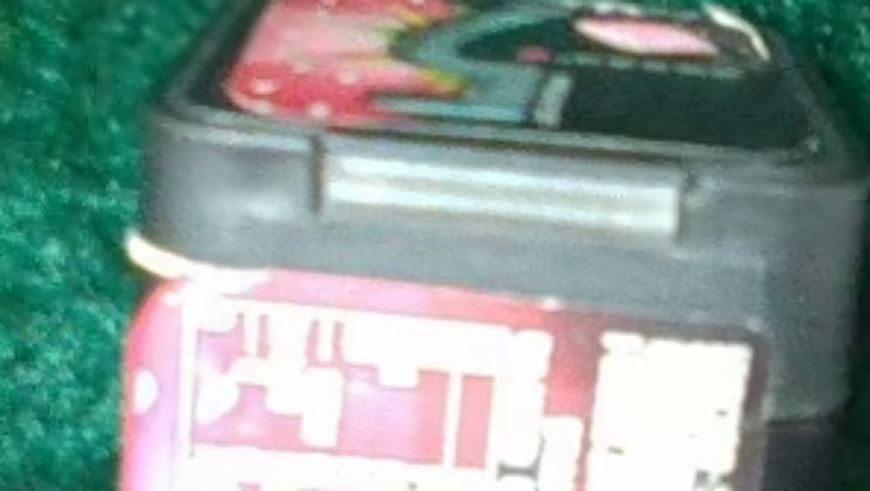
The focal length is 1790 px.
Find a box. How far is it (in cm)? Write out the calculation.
Pixel: (486, 363)
Edge pixels: (126, 436), (818, 483)
Size in pixels = sqrt((818 - 126)^2 + (483 - 436)^2) = 694 px
Actual size: about 3.8 cm
Depth = focal length * actual size / size in pixels = 1790 * 3.8 / 694 = 9.8 cm
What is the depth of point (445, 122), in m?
0.10
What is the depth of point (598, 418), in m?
0.10
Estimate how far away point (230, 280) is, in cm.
9.4
